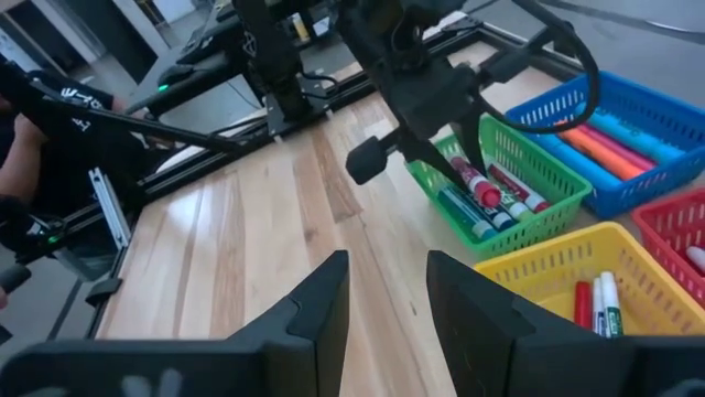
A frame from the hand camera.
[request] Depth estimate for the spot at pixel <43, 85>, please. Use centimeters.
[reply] 54.7 centimeters.
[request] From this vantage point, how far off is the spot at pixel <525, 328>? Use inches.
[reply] 2.4 inches.
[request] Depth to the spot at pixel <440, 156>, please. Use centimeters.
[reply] 34.4 centimeters.
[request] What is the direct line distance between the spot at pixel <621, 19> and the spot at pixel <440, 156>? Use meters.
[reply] 2.494 meters.
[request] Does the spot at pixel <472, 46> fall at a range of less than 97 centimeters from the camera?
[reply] Yes.
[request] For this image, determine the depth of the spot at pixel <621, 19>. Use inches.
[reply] 81.5 inches.
